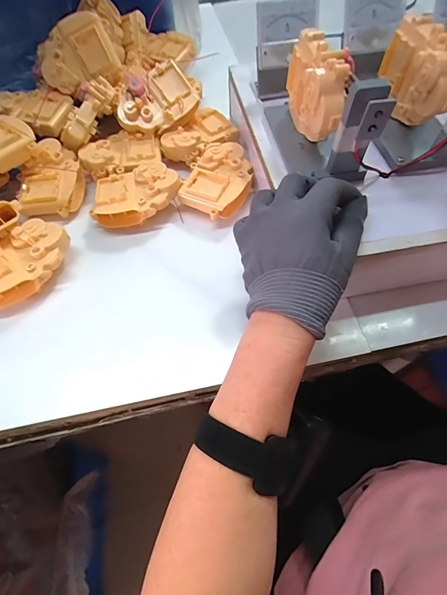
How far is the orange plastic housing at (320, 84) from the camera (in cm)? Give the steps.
Opposite edges: (324, 33), (299, 133)
True span ~ 9.5 cm
Apparent span = sqrt((324 - 299)**2 + (133 - 33)**2) = 103 px
Focal length ~ 320 px
Depth = focal length * true span / apparent span = 320 * 9.5 / 103 = 29.5 cm
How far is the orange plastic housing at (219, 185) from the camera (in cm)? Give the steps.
Opposite edges: (239, 144), (199, 211)
True span ~ 9.4 cm
Apparent span = sqrt((239 - 199)**2 + (211 - 144)**2) = 78 px
Depth = focal length * true span / apparent span = 320 * 9.4 / 78 = 38.6 cm
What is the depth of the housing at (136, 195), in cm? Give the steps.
Opposite edges: (90, 212), (181, 180)
True span ~ 11.3 cm
Apparent span = sqrt((181 - 90)**2 + (212 - 180)**2) = 96 px
Depth = focal length * true span / apparent span = 320 * 11.3 / 96 = 37.7 cm
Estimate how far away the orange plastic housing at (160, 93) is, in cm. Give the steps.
Opposite edges: (119, 97), (201, 97)
True span ~ 10.6 cm
Apparent span = 201 - 119 = 82 px
Depth = focal length * true span / apparent span = 320 * 10.6 / 82 = 41.4 cm
